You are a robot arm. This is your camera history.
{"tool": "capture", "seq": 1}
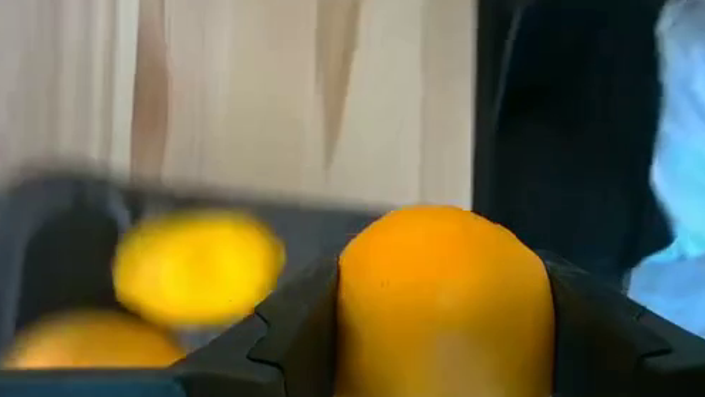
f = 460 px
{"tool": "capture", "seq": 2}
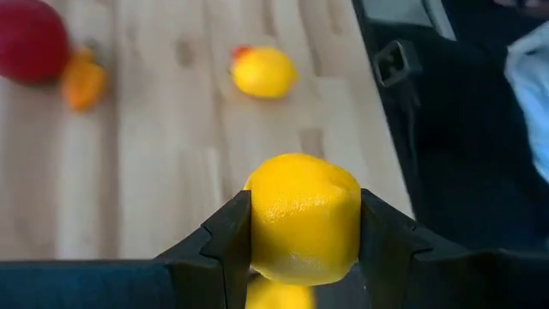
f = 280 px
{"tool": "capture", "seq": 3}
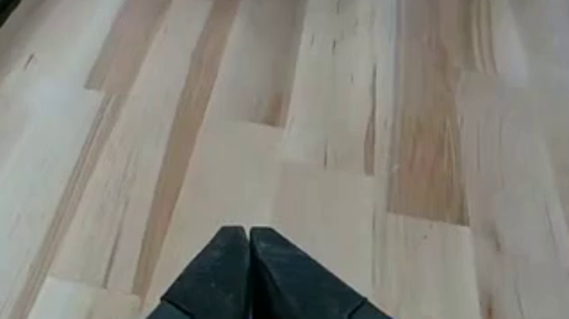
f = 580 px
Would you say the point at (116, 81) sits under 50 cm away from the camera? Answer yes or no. yes
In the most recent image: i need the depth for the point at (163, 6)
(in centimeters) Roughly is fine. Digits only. 37
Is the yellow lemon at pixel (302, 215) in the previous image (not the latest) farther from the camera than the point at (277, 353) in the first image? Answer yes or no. yes
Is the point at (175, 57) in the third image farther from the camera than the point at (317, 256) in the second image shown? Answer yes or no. yes
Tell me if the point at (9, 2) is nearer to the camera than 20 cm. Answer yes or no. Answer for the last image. no
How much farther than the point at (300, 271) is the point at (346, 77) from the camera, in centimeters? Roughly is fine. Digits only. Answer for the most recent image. 26
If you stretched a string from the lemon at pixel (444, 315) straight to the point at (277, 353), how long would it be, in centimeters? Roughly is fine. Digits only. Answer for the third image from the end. 3
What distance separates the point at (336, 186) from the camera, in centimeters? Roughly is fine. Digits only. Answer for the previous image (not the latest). 9
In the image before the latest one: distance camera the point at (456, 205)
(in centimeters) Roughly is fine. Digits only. 41
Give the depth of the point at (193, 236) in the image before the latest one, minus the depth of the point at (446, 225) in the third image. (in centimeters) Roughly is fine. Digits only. -21
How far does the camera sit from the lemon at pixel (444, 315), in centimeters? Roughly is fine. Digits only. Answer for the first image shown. 8
